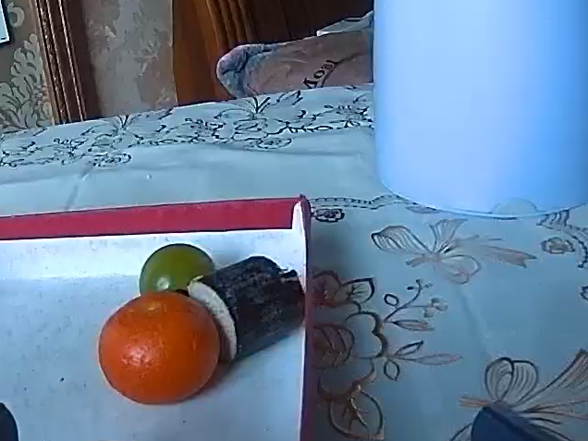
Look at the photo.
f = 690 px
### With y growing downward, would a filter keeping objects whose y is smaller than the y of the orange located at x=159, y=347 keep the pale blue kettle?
yes

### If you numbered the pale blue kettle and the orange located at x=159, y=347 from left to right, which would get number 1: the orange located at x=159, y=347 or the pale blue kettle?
the orange

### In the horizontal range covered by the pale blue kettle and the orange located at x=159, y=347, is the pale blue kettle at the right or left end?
right

